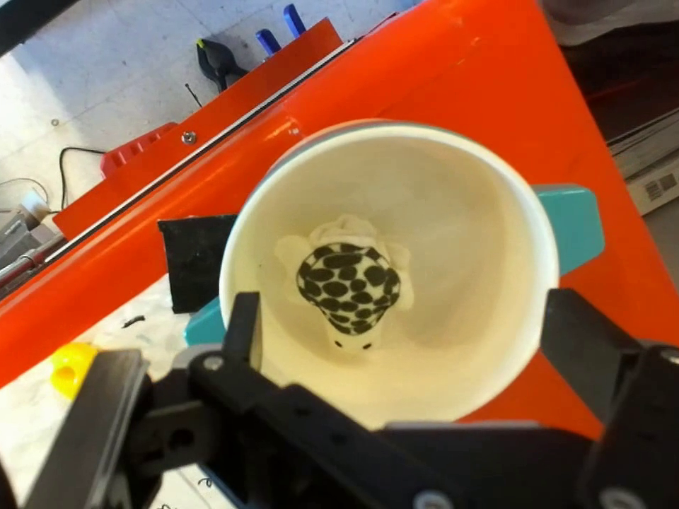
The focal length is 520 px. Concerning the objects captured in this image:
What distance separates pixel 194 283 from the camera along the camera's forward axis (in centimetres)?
25.1

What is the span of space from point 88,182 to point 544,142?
123.0cm

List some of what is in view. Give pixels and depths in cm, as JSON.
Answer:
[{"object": "white pot", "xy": [467, 248], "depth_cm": 22.7}, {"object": "turtle plush toy", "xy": [347, 286], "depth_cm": 22.6}, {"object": "orange-red cabinet", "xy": [489, 92], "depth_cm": 23.2}]

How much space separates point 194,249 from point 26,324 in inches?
4.03

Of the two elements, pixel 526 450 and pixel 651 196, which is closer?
pixel 526 450

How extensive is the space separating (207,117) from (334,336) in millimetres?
629

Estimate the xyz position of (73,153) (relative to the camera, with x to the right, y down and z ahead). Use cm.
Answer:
(-63.9, -24.4, 121.5)

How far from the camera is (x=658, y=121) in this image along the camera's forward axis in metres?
0.975

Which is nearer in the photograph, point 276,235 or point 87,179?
point 276,235

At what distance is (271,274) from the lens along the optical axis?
0.228 meters

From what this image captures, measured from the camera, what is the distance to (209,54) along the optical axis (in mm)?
1128

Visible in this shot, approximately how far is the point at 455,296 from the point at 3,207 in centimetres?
136.0

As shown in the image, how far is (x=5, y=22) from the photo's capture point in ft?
3.296

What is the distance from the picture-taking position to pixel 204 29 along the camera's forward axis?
1.138 m

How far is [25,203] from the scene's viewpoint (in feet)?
3.598

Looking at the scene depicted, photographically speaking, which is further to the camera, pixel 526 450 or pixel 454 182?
pixel 454 182

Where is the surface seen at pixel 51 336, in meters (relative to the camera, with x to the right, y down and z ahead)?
(-0.150, 0.043, 0.263)

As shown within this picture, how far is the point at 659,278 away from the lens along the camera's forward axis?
26.2cm
